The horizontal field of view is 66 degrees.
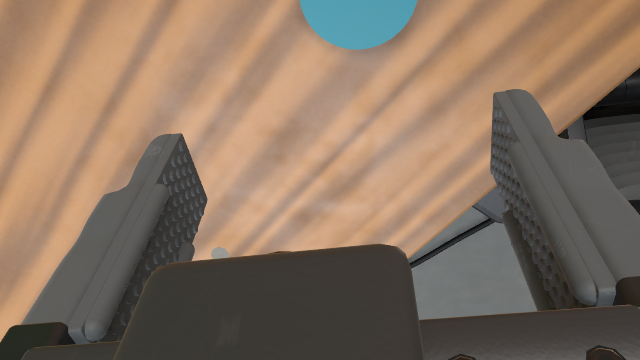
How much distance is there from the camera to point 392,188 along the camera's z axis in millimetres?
326

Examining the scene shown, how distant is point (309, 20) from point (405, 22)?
0.05m

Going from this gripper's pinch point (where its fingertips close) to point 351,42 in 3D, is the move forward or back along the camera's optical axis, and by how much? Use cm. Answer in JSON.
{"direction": "forward", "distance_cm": 10.4}

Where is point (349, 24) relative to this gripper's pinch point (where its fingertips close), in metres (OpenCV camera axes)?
(0.010, -0.071, 0.099)

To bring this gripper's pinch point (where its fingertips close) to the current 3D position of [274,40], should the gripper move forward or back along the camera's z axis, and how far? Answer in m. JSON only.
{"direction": "forward", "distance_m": 0.110}

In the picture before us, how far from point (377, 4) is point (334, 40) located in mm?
29

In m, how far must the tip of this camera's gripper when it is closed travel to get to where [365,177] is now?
0.17

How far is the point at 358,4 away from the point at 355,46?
0.073ft

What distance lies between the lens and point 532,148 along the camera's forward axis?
118 millimetres

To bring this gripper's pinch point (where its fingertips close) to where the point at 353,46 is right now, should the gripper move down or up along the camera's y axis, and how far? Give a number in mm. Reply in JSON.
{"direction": "up", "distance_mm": 62}

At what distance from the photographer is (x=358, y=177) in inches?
12.67

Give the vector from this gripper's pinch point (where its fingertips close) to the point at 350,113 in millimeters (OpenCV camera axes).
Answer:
(12, -30, 136)

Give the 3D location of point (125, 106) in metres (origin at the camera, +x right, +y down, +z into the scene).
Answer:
(-0.117, -0.044, 0.297)

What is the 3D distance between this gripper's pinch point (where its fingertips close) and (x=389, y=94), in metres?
0.14

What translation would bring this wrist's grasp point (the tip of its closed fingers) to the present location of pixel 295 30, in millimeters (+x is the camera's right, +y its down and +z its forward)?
(-19, -71, 107)

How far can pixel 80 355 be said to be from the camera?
3.07 inches

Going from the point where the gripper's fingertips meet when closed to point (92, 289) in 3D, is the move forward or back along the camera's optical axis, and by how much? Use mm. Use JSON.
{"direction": "back", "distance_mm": 53}

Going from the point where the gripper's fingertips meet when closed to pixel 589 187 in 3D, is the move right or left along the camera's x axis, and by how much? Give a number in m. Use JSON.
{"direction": "right", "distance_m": 0.051}

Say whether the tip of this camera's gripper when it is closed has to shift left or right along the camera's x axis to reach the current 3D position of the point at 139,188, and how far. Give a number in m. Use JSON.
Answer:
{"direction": "left", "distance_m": 0.054}

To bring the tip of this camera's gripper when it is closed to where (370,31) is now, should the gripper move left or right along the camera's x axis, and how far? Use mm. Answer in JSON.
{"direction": "right", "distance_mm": 21}
